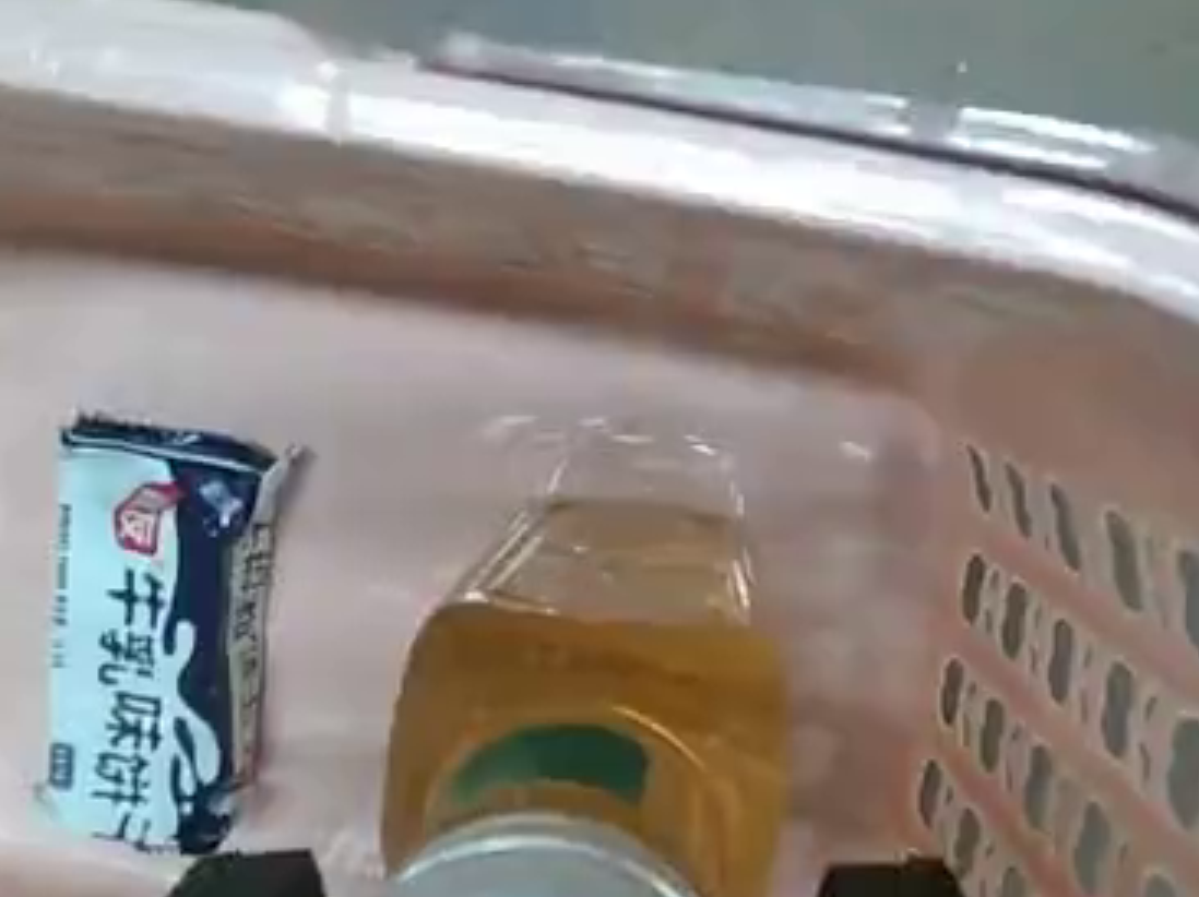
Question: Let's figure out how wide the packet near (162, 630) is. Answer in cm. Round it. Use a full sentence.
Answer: The physical width of the packet near (162, 630) comes out to 4cm.

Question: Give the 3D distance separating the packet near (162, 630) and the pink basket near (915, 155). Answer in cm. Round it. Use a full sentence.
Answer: The straight-line distance between the packet near (162, 630) and the pink basket near (915, 155) is 21cm.

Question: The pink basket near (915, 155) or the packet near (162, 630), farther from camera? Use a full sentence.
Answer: Of the pink basket near (915, 155) and the packet near (162, 630), the more remote from the camera is the packet.

